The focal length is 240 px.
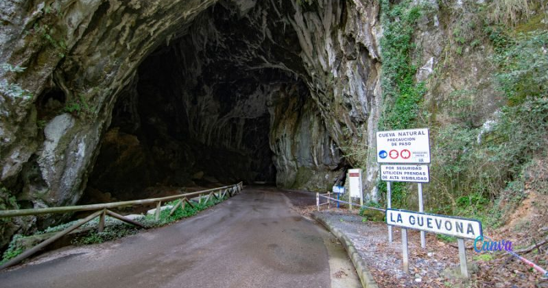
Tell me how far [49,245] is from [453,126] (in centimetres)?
985

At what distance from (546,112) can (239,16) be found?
17.5m

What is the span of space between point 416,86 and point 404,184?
3.45m

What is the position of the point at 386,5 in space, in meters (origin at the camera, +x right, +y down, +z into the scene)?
(4.71, -5.81, 10.11)

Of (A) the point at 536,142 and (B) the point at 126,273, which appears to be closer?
(B) the point at 126,273

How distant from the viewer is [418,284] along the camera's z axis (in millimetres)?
3207

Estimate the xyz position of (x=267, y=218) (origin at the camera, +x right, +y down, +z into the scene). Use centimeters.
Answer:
(-23, 282, 914)

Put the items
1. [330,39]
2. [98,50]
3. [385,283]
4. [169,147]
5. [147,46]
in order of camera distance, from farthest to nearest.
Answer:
[169,147] > [330,39] > [147,46] > [98,50] > [385,283]

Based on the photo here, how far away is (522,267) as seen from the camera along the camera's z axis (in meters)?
3.00

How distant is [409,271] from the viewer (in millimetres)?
3625

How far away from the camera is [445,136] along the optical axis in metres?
6.55

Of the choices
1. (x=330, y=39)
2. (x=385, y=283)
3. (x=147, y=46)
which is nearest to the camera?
(x=385, y=283)

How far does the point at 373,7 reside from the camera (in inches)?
425

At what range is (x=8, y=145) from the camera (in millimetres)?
6969

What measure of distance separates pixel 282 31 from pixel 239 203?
1211 cm

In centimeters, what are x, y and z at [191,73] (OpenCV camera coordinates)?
(-812, -695, 2364)

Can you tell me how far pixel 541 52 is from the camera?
5.09 meters

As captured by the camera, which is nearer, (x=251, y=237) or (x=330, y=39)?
(x=251, y=237)

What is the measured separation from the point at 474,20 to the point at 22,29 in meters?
13.2

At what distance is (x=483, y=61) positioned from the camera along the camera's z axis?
680 centimetres

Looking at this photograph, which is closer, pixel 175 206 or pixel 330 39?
pixel 175 206

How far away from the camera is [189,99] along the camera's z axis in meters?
26.1

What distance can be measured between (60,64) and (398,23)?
12.5 metres
